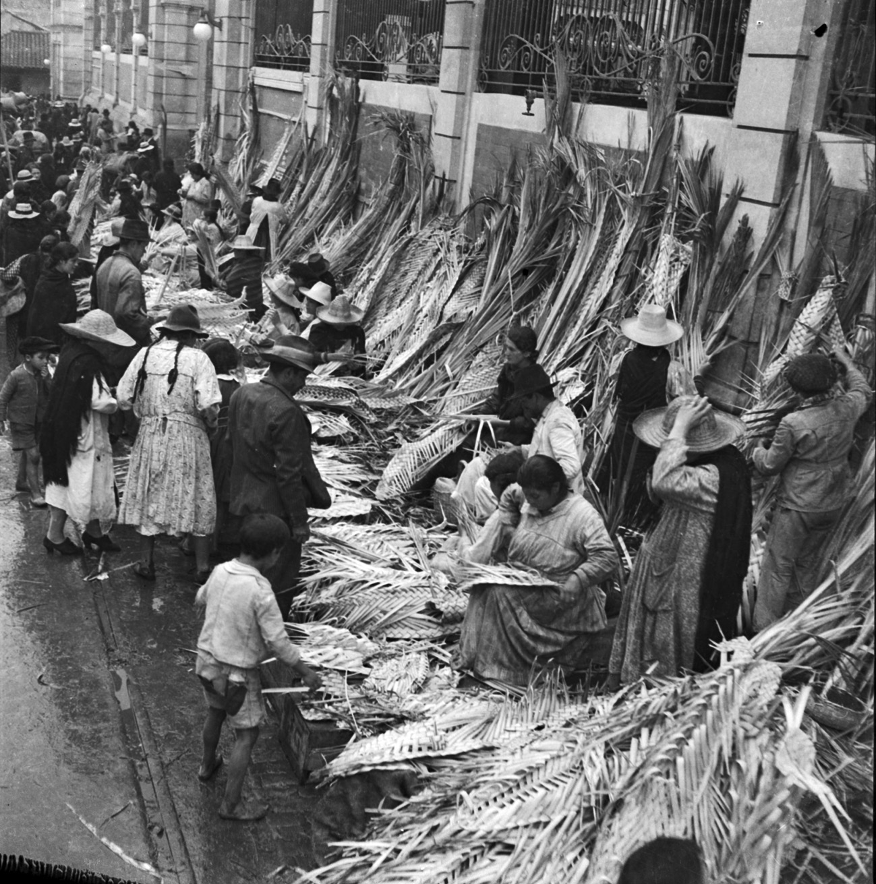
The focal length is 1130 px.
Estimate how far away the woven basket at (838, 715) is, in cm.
393.4
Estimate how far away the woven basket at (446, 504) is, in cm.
720.3
